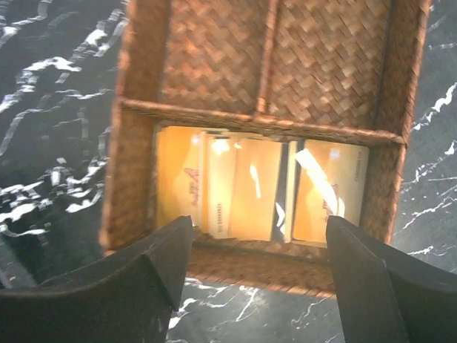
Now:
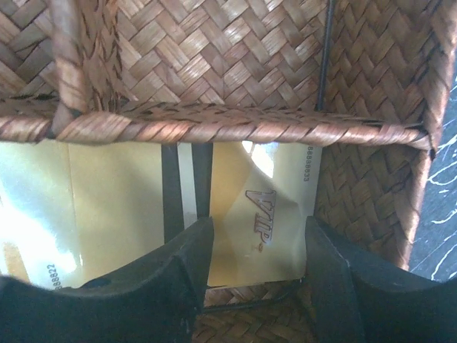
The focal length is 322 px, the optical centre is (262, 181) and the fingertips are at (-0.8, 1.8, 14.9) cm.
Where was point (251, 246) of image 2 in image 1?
[320, 217]
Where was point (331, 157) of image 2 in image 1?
[373, 166]
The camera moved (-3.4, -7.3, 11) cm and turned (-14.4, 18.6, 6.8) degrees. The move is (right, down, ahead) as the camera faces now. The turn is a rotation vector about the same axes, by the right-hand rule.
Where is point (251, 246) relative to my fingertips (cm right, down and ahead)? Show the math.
Match in image 1: (320, 217)
Lens distortion: small
Corrected for the turn = (320, 217) rotated by (14.4, -18.6, -6.8) degrees = (213, 134)
Parallax in y = 134 - 246 = -112 px
Pixels from centre = 134 - 181 = -47 px
Depth = (focal length * move down - pixels from centre * move ahead) / parallax = (322 * (-7.3) - (-47) * 11) / (-112) = (-2350.6 - (-517)) / (-112) = -1833.6 / (-112) = 16.4 cm
Right of the camera = (x - centre x) * depth / focal length = (251 - 262) * 16.4 / 322 = -0.6 cm
Down from the camera = (y - centre y) * depth / focal length = (246 - 181) * 16.4 / 322 = 3.3 cm
Offset = (right, down, depth) - fingertips = (-0.6, 3.3, 16.4) - (-0.8, 1.8, 14.9) = (0.2, 1.5, 1.5) cm
Is that point where the fingertips would close? no
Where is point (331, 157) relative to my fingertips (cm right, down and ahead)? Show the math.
Match in image 1: (373, 166)
Lens distortion: small
Corrected for the turn = (373, 166) rotated by (14.4, -18.6, -6.8) degrees = (259, 78)
Parallax in y = 78 - 157 = -79 px
Pixels from centre = 78 - 181 = -103 px
Depth = (focal length * move down - pixels from centre * move ahead) / parallax = (322 * (-7.3) - (-103) * 11) / (-79) = (-2350.6 - (-1133)) / (-79) = -1217.6 / (-79) = 15.4 cm
Right of the camera = (x - centre x) * depth / focal length = (331 - 262) * 15.4 / 322 = 3.3 cm
Down from the camera = (y - centre y) * depth / focal length = (157 - 181) * 15.4 / 322 = -1.1 cm
Offset = (right, down, depth) - fingertips = (3.3, -1.1, 15.4) - (-0.8, 1.8, 14.9) = (4.1, -2.9, 0.5) cm
Is that point where the fingertips would close? no
